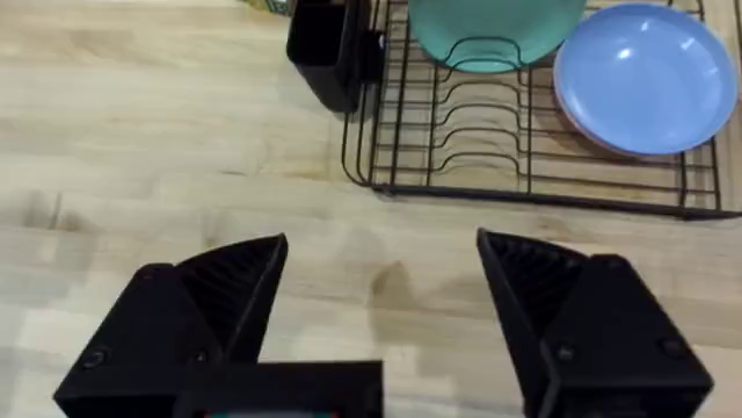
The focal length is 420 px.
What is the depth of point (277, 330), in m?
0.467
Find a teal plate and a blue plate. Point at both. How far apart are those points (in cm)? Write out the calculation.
Teal plate: at (493, 28), depth ~ 47.0 cm
Blue plate: at (644, 76), depth ~ 46.7 cm
Gap in the image plane ~ 17.4 cm
Depth gap = 47.0 - 46.7 = 0.3 cm
Total distance = sqrt(gap in the image plane**2 + depth gap**2) = sqrt(17.4**2 + 0.3**2) = 17.4 cm
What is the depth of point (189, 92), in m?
0.541
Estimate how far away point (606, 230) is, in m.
0.461
